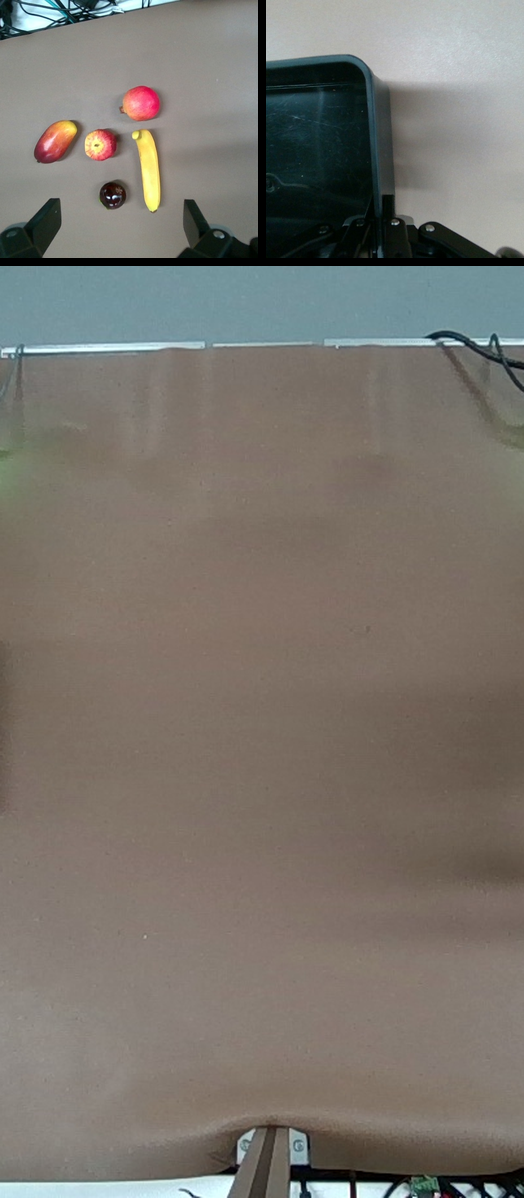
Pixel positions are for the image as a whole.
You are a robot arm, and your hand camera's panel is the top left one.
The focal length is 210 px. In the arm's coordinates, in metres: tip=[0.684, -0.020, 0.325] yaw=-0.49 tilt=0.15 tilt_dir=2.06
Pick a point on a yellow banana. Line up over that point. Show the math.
Yellow banana: pixel (148, 169)
Where the gripper would land: (147, 159)
Gap right in the image ~ 0.001 m
Gap up in the image ~ -0.021 m
Image right, in the arm's axes = (cos(yaw), sin(yaw)) = (cos(-0.49), sin(-0.49)) = (0.882, -0.471)
Image up, in the arm's axes = (-sin(yaw), cos(yaw)) = (0.471, 0.882)
Move = gap right * image right + gap up * image up = 0.001 * (0.882, -0.471) + (-0.021) * (0.471, 0.882) = (-0.009, -0.019) m
New position = tip + move = (0.684, -0.020) + (-0.009, -0.019) = (0.675, -0.039) m
Distance to move = sqrt((-0.009)**2 + (-0.019)**2) = 0.021 m
Lined up to begin with (within 0.02 m)? 0.021 >= 0.02, so no
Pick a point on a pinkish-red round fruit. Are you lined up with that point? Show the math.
Pinkish-red round fruit: pixel (140, 103)
Where the gripper would land: (147, 159)
Gap right in the image ~ -0.008 m
Gap up in the image ~ 0.117 m
Image right, in the arm's axes = (cos(yaw), sin(yaw)) = (cos(-0.49), sin(-0.49)) = (0.882, -0.471)
Image up, in the arm's axes = (-sin(yaw), cos(yaw)) = (0.471, 0.882)
Move = gap right * image right + gap up * image up = -0.008 * (0.882, -0.471) + 0.117 * (0.471, 0.882) = (0.048, 0.107) m
New position = tip + move = (0.684, -0.020) + (0.048, 0.107) = (0.732, 0.087) m
Distance to move = sqrt(0.048**2 + 0.107**2) = 0.117 m
Lined up (within 0.02 m)? 0.117 >= 0.02, so no
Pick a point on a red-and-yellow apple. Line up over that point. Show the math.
Red-and-yellow apple: pixel (100, 144)
Where the gripper would land: (147, 159)
Gap right in the image ~ -0.097 m
Gap up in the image ~ 0.035 m
Image right, in the arm's axes = (cos(yaw), sin(yaw)) = (cos(-0.49), sin(-0.49)) = (0.882, -0.471)
Image up, in the arm's axes = (-sin(yaw), cos(yaw)) = (0.471, 0.882)
Move = gap right * image right + gap up * image up = -0.097 * (0.882, -0.471) + 0.035 * (0.471, 0.882) = (-0.069, 0.077) m
New position = tip + move = (0.684, -0.020) + (-0.069, 0.077) = (0.615, 0.057) m
Distance to move = sqrt((-0.069)**2 + 0.077**2) = 0.103 m
Lined up to begin with (within 0.02 m)? 0.103 >= 0.02, so no
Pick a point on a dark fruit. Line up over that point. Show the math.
Dark fruit: pixel (112, 194)
Where the gripper would land: (147, 159)
Gap right in the image ~ -0.078 m
Gap up in the image ~ -0.075 m
Image right, in the arm's axes = (cos(yaw), sin(yaw)) = (cos(-0.49), sin(-0.49)) = (0.882, -0.471)
Image up, in the arm's axes = (-sin(yaw), cos(yaw)) = (0.471, 0.882)
Move = gap right * image right + gap up * image up = -0.078 * (0.882, -0.471) + (-0.075) * (0.471, 0.882) = (-0.104, -0.029) m
New position = tip + move = (0.684, -0.020) + (-0.104, -0.029) = (0.580, -0.049) m
Distance to move = sqrt((-0.104)**2 + (-0.029)**2) = 0.108 m
Lined up to begin with (within 0.02 m)? 0.108 >= 0.02, so no
